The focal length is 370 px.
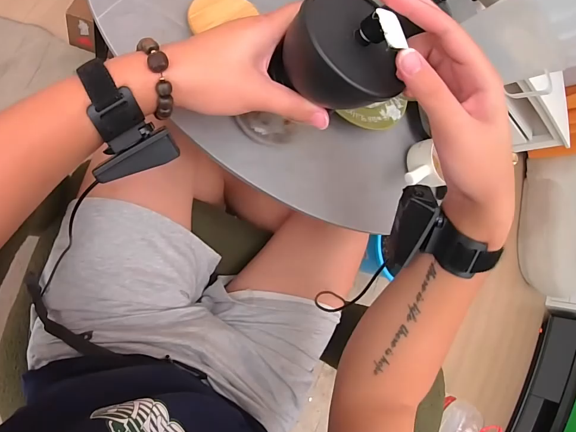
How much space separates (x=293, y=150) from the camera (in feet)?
1.308

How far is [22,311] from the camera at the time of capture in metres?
0.457

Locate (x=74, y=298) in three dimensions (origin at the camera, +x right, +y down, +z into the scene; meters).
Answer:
(-0.276, 0.107, 0.412)

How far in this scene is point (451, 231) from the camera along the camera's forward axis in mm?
282

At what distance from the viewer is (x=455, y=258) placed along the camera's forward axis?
0.277 meters

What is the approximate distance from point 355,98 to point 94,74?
19.2 cm

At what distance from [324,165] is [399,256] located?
14.6 cm

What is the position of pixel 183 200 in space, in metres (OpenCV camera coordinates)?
(-0.155, -0.024, 0.530)

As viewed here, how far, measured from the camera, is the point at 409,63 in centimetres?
20.9

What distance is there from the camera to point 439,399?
530mm

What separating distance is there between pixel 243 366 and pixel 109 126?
401 millimetres

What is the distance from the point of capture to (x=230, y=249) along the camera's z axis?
2.107 ft

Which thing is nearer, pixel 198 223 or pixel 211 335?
pixel 211 335

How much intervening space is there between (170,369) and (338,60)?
1.328ft

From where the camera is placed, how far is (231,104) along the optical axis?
0.868 ft

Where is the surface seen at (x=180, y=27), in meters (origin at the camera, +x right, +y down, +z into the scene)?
(-0.106, -0.212, 0.356)

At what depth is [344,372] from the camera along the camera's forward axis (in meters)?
0.378

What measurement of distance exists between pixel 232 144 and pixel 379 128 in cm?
18.4

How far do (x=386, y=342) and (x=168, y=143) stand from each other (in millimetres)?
267
